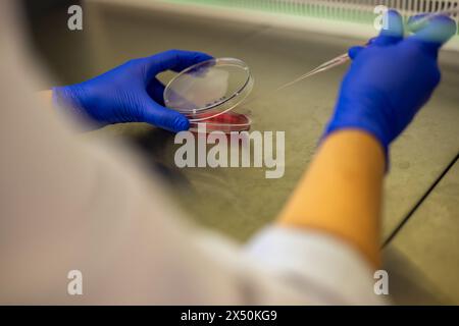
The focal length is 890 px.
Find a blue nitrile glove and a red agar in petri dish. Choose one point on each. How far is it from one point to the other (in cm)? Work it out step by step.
Blue nitrile glove: at (131, 93), depth: about 98.5 cm
Red agar in petri dish: at (224, 123), depth: about 99.1 cm
Difference in the image plane: about 10.9 cm
Depth difference = 99.1 - 98.5 = 0.6 cm
Straight-line distance = sqrt(difference in the image plane^2 + depth difference^2) = sqrt(10.9^2 + 0.6^2) = 10.9 cm
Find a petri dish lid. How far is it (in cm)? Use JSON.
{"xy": [209, 89], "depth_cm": 101.9}
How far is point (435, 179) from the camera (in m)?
0.909
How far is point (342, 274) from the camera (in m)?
0.639
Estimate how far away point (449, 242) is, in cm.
84.6
